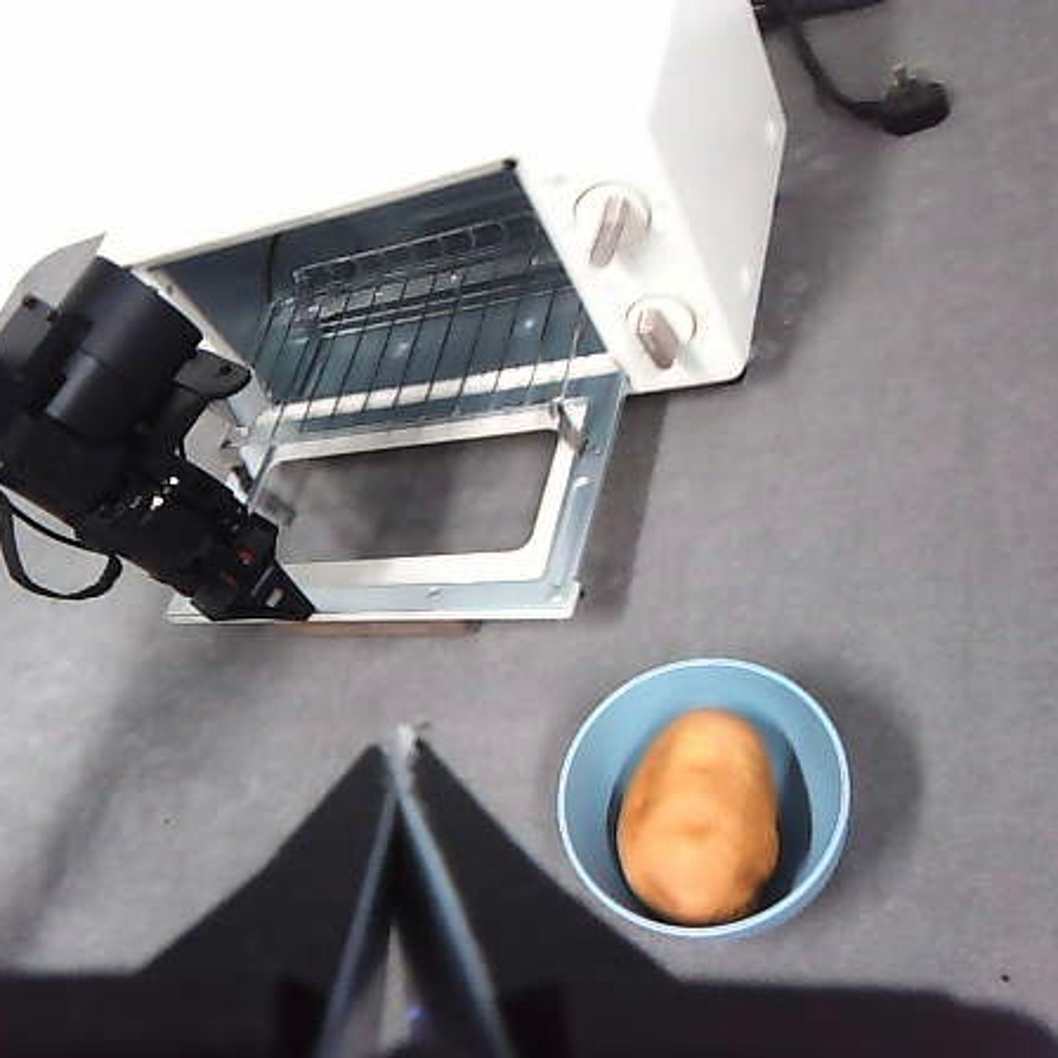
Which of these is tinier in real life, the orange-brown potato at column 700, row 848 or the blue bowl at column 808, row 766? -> The orange-brown potato.
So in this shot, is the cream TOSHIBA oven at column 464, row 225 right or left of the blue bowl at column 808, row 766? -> Left.
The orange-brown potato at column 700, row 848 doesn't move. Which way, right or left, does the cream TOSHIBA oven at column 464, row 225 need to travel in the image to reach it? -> Right.
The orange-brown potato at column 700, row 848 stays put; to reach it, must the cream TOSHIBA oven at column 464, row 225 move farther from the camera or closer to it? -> Closer.
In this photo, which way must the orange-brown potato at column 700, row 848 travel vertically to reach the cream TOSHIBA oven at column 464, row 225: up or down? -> Up.
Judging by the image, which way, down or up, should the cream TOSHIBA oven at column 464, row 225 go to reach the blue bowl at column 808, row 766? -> Down.
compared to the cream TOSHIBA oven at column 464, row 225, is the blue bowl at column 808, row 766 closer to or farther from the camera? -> Closer.
